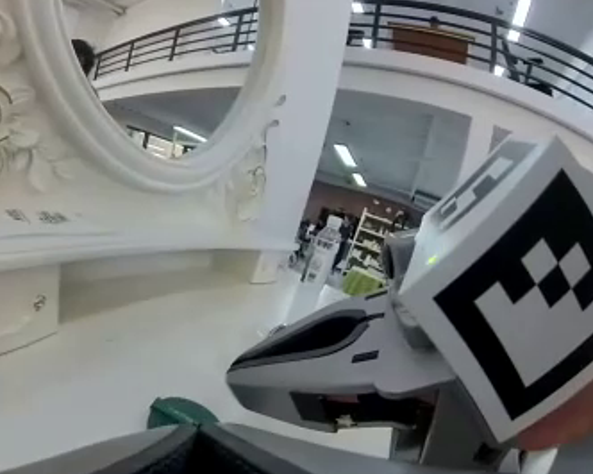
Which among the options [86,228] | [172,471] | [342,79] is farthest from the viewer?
[342,79]

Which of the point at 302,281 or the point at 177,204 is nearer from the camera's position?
the point at 177,204

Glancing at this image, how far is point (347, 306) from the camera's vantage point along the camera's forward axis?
171 mm

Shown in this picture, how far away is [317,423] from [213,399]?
109 mm

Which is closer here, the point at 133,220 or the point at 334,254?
the point at 133,220

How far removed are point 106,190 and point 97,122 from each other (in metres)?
0.09

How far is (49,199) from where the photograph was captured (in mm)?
214

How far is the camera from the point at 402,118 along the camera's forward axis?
333.5cm

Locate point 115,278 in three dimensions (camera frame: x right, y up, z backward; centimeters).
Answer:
(-25.1, -5.1, -31.9)

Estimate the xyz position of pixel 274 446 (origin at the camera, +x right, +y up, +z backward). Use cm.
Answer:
(-0.2, -6.6, -7.2)

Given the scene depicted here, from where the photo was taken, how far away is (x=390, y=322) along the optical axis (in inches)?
4.92

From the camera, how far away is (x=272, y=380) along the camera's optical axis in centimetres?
12.4

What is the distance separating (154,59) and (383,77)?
358.6 cm

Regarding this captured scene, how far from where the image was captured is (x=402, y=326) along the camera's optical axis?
0.345 ft

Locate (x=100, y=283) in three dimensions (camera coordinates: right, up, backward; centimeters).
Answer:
(-25.1, -5.4, -28.6)

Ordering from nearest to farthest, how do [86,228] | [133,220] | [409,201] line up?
1. [86,228]
2. [133,220]
3. [409,201]

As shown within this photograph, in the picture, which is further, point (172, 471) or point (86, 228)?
point (86, 228)

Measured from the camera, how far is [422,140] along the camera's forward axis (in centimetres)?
382.5

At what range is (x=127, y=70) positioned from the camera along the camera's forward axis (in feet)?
13.30

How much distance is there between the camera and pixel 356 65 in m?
2.88

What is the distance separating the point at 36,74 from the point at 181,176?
0.25 m

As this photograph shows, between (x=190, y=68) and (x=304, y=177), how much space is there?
12.255ft

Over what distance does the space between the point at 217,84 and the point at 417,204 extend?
386.9cm
